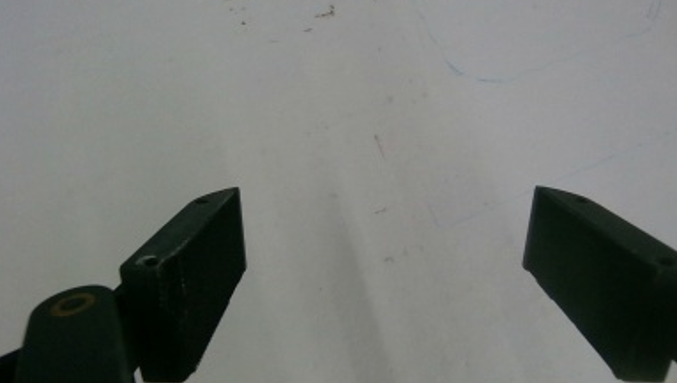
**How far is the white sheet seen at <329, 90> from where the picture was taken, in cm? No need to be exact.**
approx. 23 centimeters

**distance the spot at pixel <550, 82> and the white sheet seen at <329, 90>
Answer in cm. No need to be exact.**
approx. 14 centimeters

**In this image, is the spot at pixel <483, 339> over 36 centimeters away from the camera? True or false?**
false

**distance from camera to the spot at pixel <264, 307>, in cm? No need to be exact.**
approx. 20 centimeters

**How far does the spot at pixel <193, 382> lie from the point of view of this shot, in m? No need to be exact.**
approx. 0.19 meters

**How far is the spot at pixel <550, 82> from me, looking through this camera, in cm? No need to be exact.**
approx. 24 centimeters

